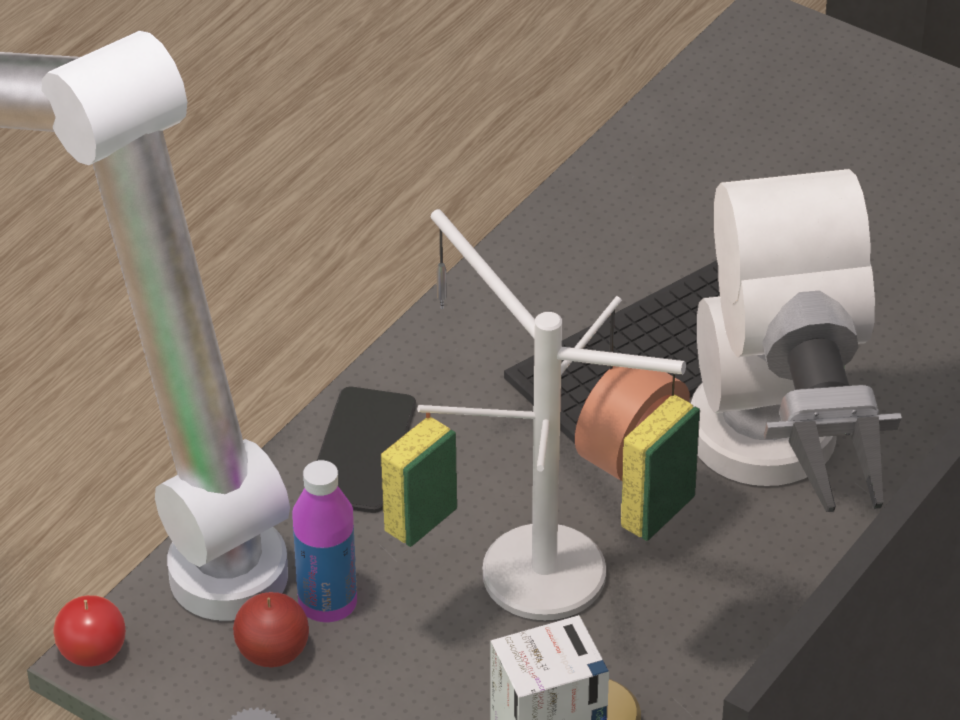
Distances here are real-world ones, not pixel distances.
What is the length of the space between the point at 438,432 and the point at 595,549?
10.46 inches

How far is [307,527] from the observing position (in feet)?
8.789

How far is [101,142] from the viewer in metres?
2.484

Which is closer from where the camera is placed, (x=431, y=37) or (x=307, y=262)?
(x=307, y=262)

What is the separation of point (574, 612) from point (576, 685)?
0.318 meters

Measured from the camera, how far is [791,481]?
287.6cm

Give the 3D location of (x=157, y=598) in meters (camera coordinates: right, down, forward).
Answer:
(-0.293, 0.217, 2.780)

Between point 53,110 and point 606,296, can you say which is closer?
point 53,110

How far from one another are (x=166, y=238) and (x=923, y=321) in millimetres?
856

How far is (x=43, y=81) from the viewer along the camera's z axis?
2513 mm

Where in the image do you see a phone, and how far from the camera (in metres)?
(364,441), 2.913 metres

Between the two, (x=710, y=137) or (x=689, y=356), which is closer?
(x=689, y=356)

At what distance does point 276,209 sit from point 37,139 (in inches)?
14.81

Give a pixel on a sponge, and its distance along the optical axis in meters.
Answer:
(660, 467), 2.557 meters

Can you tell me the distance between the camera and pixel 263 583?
2746 mm

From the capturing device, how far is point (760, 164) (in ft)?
10.565

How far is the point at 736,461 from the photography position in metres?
2.862

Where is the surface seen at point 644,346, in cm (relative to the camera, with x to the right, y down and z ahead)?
(16.1, -1.3, 299.4)

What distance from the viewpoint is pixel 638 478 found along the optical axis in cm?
255.9
